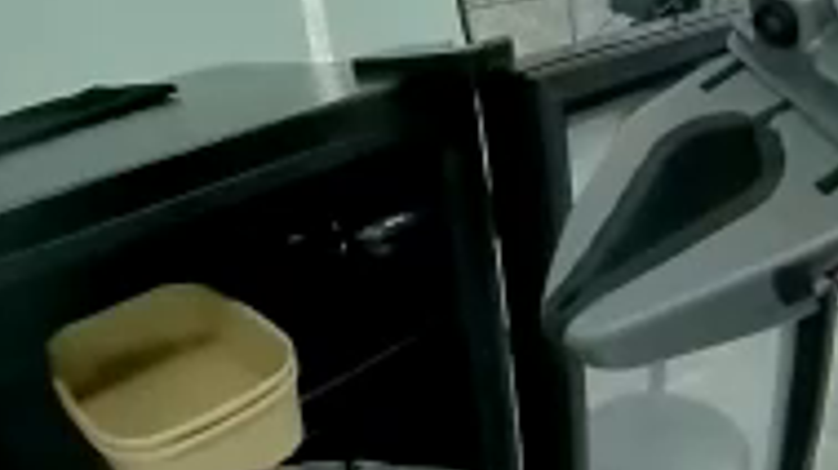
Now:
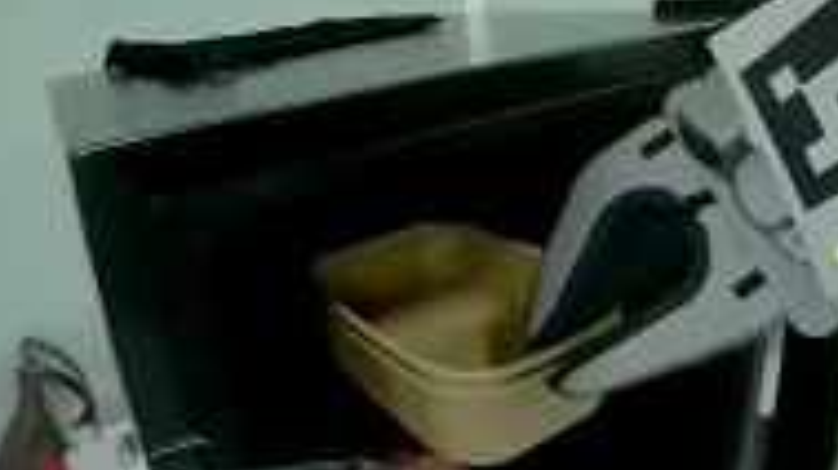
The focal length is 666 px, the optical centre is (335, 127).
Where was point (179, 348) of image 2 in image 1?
out of view
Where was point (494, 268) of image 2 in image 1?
[226, 323]
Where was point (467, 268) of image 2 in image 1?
[206, 324]
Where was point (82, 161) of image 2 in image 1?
out of view
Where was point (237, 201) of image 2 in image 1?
out of view
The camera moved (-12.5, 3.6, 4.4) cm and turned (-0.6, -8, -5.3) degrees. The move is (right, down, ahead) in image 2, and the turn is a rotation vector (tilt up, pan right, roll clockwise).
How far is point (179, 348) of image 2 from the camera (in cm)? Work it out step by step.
Match in image 1: out of view, so can't triangulate
Depth by eye ≈ 21.5 cm
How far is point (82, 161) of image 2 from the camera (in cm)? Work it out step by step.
Match in image 1: out of view, so can't triangulate
Depth by eye ≈ 19.4 cm
